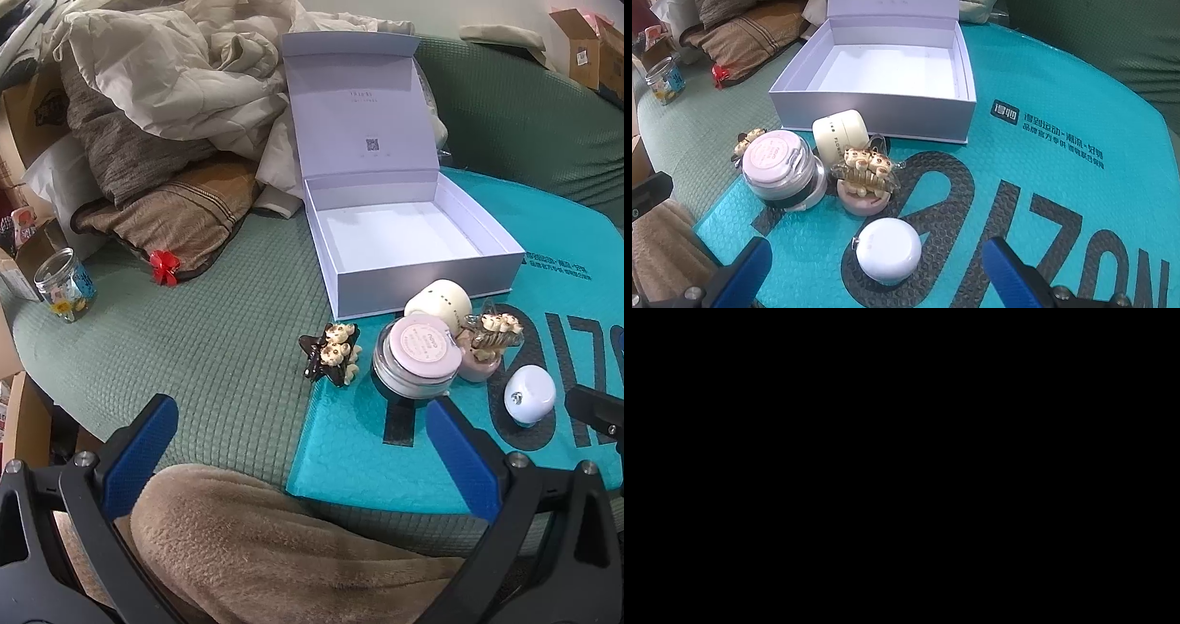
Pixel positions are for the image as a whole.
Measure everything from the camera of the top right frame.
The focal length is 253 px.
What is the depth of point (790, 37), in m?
0.427
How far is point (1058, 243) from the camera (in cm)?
18.9
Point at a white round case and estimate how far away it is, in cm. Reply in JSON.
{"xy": [889, 254], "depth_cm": 17.3}
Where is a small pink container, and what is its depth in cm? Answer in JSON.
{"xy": [862, 205], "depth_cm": 21.1}
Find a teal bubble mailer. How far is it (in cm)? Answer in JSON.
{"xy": [1064, 209], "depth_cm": 20.8}
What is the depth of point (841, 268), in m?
0.197
